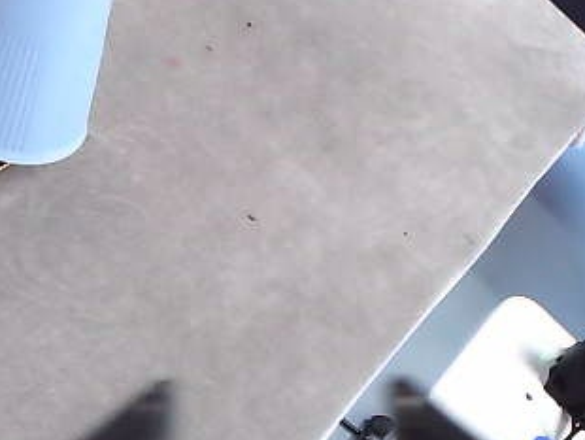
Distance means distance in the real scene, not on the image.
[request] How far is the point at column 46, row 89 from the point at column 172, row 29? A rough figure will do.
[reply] 221 millimetres
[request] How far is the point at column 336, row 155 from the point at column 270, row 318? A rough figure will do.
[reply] 161 millimetres
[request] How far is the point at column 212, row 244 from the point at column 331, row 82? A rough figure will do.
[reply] 207 millimetres
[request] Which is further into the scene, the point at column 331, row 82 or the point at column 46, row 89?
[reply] the point at column 331, row 82
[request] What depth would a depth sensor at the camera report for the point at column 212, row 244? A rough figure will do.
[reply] 540 millimetres
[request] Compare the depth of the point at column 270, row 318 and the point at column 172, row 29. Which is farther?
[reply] the point at column 172, row 29
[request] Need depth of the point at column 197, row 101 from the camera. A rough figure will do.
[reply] 605 millimetres
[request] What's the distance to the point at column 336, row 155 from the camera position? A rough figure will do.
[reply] 639 millimetres
